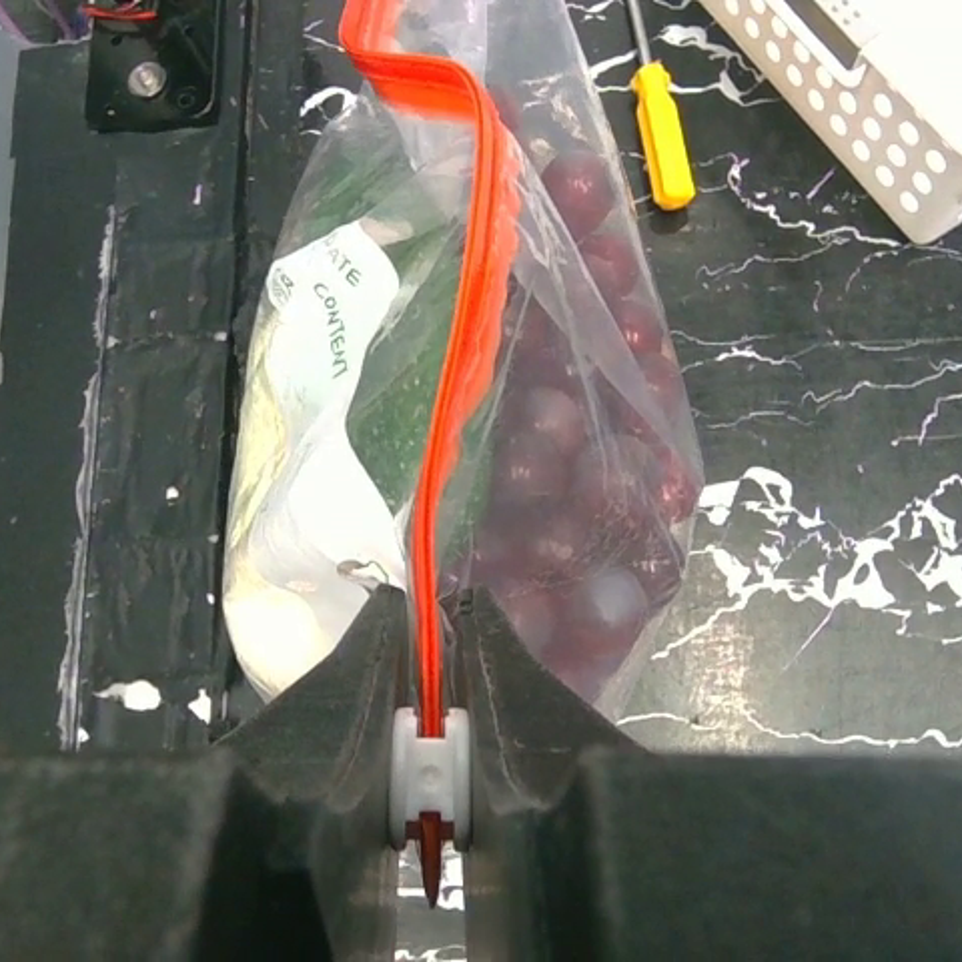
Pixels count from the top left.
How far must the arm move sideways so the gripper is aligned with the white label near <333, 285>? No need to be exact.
left 2 cm
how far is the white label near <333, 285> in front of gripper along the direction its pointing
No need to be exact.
approximately 7 cm
